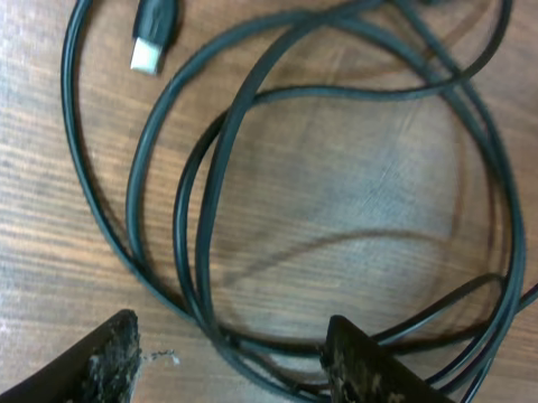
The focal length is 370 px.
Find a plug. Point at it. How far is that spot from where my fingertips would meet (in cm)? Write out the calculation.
Where the fingertips would meet: pixel (233, 331), depth ~ 9.5 cm
Plug: pixel (152, 39), depth ~ 10.2 cm
Ahead = object depth - fingertip depth = 10.2 - 9.5 = 0.7 cm
Right of the fingertips ~ -2.3 cm
Down from the fingertips ~ -8.0 cm
Total distance = sqrt(ahead**2 + right**2 + down**2) = sqrt(0.7**2 + (-2.3)**2 + (-8.0)**2) = 8.4 cm
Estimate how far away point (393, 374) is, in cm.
6.3
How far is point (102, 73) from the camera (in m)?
0.104
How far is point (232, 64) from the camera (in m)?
0.112
